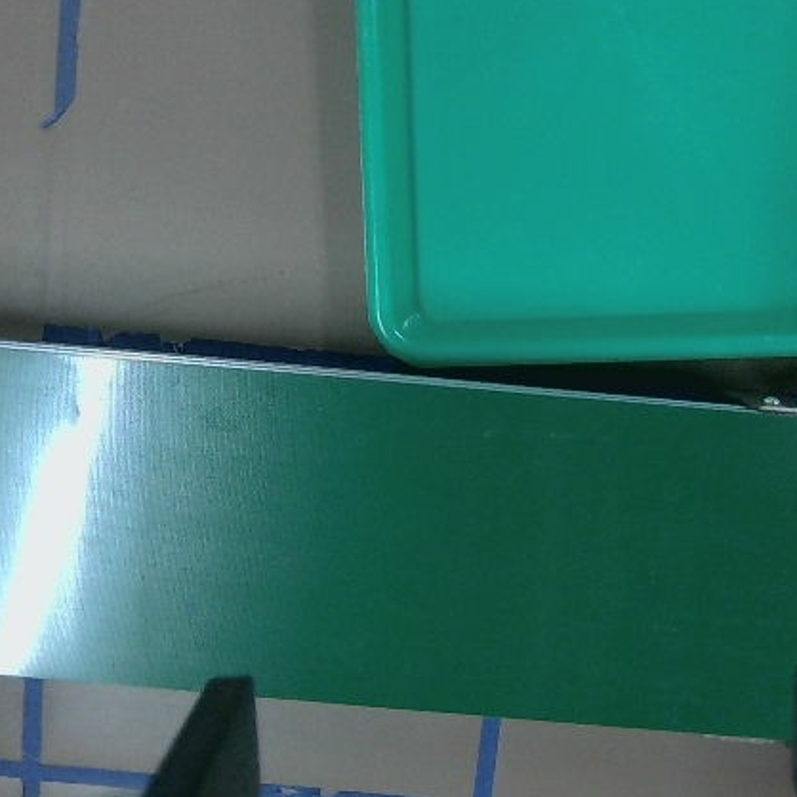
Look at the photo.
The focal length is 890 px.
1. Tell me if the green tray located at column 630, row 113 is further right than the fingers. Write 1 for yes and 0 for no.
1
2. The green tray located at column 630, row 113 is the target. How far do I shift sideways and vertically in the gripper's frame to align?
right: 7.4 cm; up: 15.3 cm
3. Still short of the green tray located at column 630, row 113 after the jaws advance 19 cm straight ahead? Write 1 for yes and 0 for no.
1
